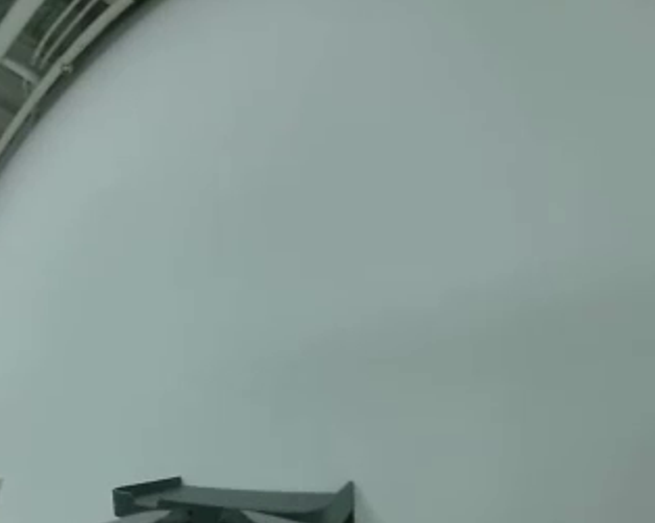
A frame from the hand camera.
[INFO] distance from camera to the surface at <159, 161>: 47 centimetres
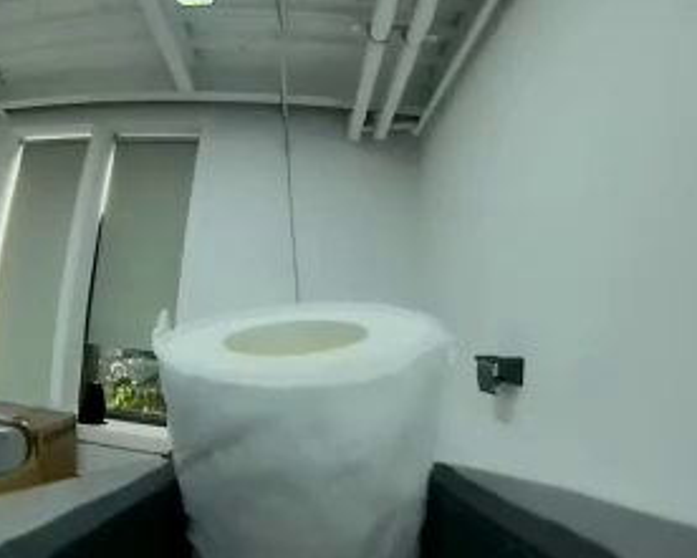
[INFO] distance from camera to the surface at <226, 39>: 208 centimetres
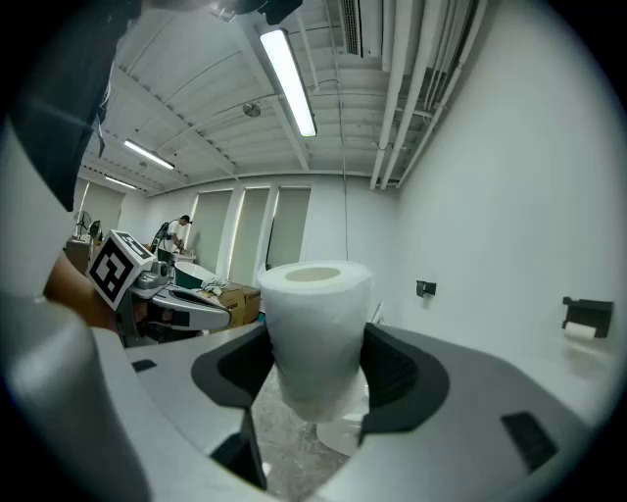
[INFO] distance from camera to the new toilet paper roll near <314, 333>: 8 centimetres
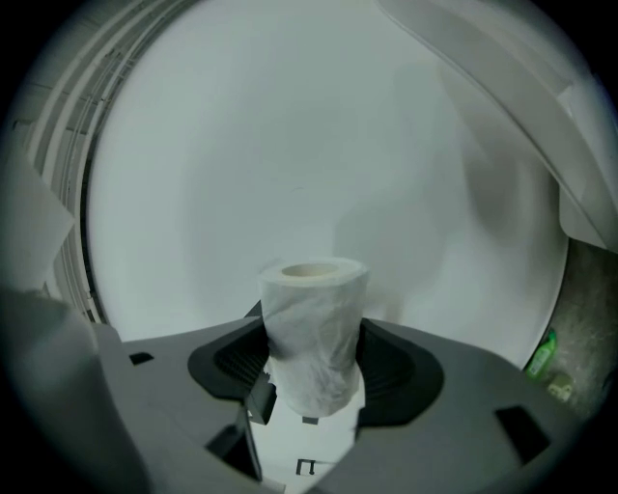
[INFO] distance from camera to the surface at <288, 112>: 15 centimetres
